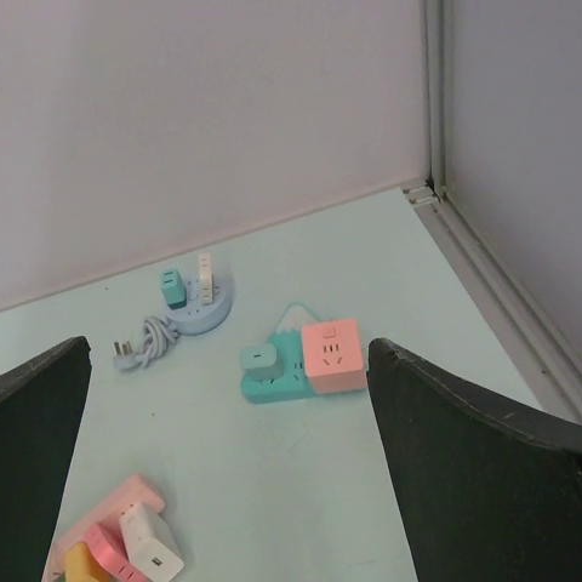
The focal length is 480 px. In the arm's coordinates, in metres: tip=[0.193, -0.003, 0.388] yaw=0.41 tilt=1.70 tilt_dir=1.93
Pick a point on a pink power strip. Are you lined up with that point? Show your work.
Pink power strip: pixel (135, 490)
Spot straight below the gripper: below the picture
Offset right in the picture ≈ -0.207 m
Offset up in the picture ≈ 0.114 m
Picture right, in the arm's axes = (cos(yaw), sin(yaw)) = (cos(0.41), sin(0.41)) = (0.917, 0.399)
Picture up, in the arm's axes = (-sin(yaw), cos(yaw)) = (-0.399, 0.917)
Move = offset right * picture right + offset up * picture up = -0.207 * (0.917, 0.399) + 0.114 * (-0.399, 0.917) = (-0.235, 0.022) m
New position = tip + move = (0.193, -0.003) + (-0.235, 0.022) = (-0.042, 0.019) m
Length of the move = sqrt((-0.235)^2 + 0.022^2) = 0.236 m
Lined up (within 0.02 m)? 0.236 >= 0.02, so no
